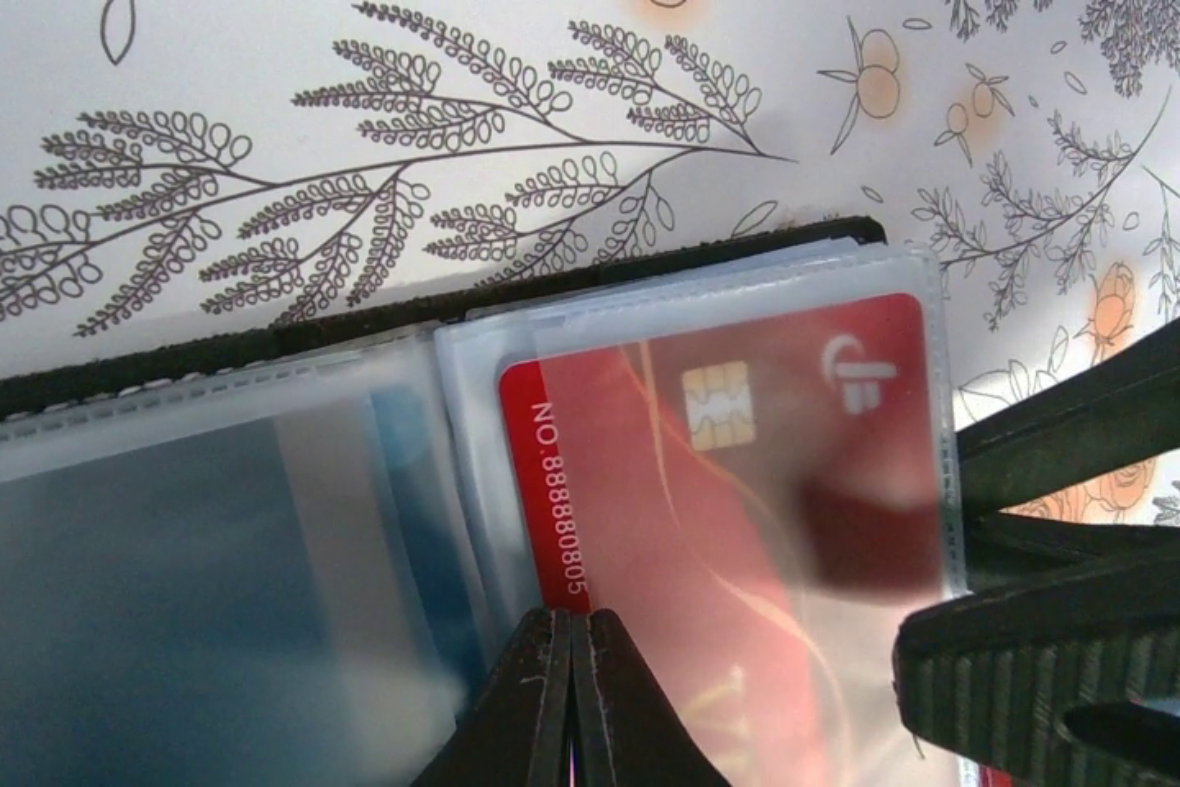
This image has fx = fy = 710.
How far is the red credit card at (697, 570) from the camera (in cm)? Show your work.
Physical size ≈ 5.6 cm
Edges: (544, 599), (940, 526)
Size in pixels = sqrt((940 - 544)^2 + (599 - 526)^2) = 403 px
Depth = focal length * physical size / size in pixels = 710 * 5.6 / 403 = 9.9 cm
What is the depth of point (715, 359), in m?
0.093
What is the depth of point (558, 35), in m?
0.095
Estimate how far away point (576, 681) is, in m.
0.074
